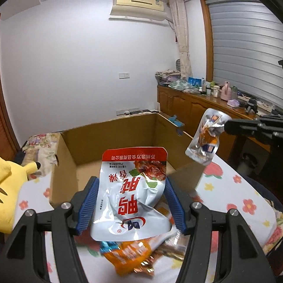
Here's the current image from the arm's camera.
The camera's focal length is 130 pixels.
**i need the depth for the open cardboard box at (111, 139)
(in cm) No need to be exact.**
It's about 40 centimetres away.

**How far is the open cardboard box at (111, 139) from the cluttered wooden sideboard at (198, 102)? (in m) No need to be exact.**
Straight line: 1.38 metres.

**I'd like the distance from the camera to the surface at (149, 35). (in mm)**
It's about 1645 millimetres away.

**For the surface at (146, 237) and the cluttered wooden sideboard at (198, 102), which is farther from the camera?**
The more distant is the cluttered wooden sideboard at (198, 102).

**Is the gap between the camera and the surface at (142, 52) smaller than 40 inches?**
No

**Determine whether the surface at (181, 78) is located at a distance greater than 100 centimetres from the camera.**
Yes

